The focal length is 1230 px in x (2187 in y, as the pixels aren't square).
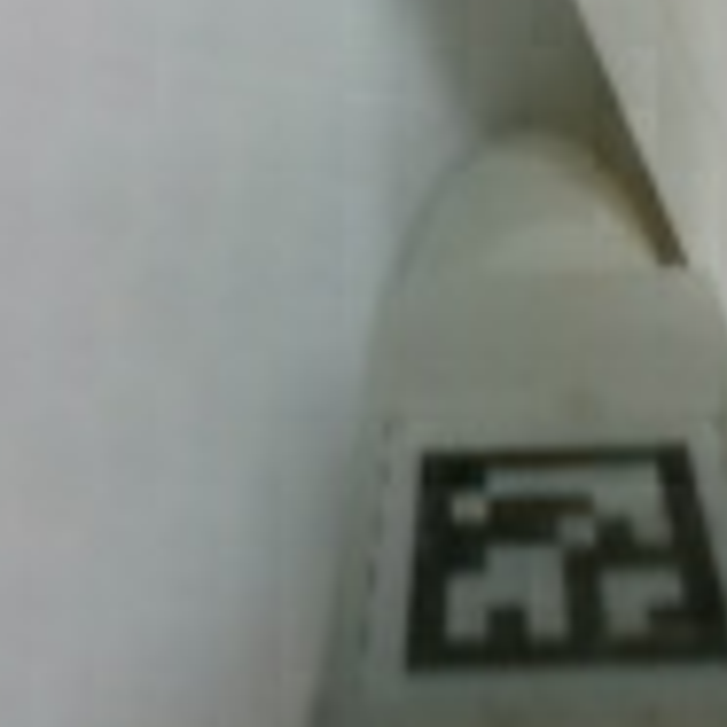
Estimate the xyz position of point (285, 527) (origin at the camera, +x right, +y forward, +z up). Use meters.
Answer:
(-0.009, 0.153, -0.011)

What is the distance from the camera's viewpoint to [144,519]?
15.4 centimetres

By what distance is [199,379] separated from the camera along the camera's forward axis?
0.493 ft

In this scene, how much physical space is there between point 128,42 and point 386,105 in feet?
0.097

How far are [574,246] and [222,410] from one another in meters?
0.050

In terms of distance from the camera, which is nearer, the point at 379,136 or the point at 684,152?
the point at 684,152

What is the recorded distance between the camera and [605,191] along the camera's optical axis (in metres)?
0.132

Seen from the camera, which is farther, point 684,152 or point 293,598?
point 293,598

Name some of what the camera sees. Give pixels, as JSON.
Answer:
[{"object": "leg", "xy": [574, 598]}]

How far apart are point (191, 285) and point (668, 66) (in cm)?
6.1

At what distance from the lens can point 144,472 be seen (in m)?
0.153

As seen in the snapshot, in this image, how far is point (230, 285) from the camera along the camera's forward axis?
0.486 ft

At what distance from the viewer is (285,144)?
0.476 ft

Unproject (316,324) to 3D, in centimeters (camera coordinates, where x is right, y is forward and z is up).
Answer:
(-0.6, 14.8, 0.3)

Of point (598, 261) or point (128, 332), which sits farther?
point (128, 332)

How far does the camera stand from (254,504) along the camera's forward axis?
0.153 m

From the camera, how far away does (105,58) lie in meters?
0.144
